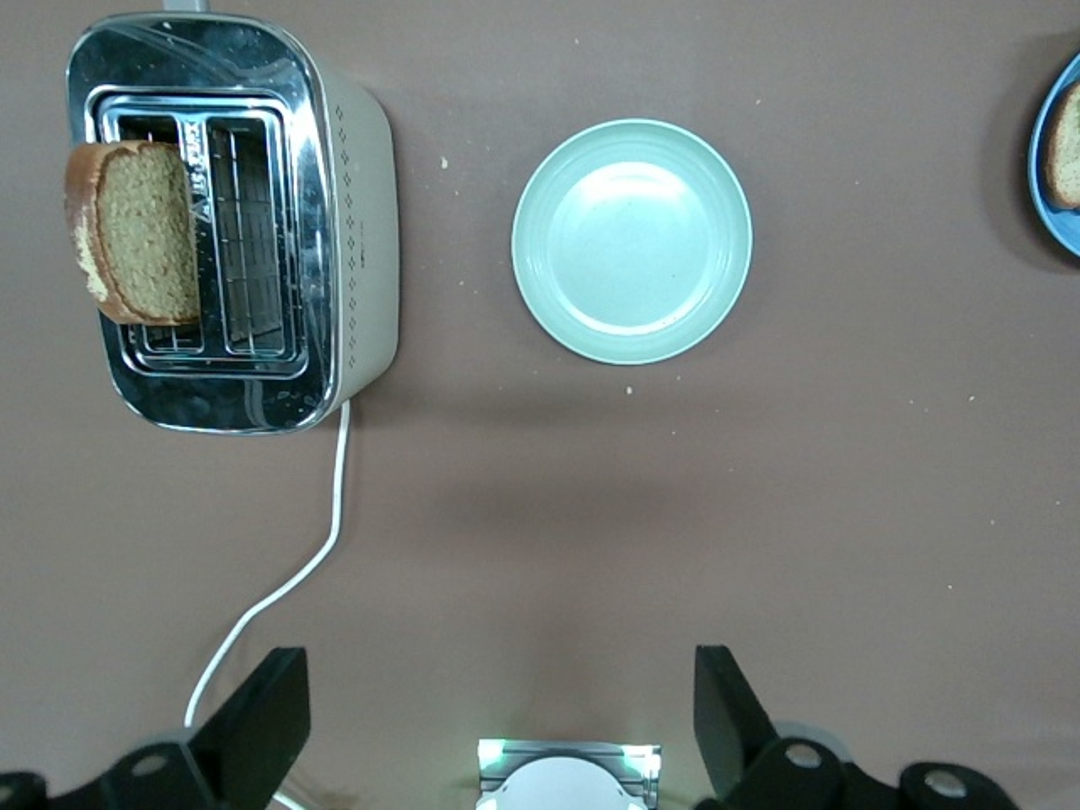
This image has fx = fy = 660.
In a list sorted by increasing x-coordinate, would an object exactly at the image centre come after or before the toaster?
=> after
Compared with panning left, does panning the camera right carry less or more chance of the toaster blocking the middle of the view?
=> less
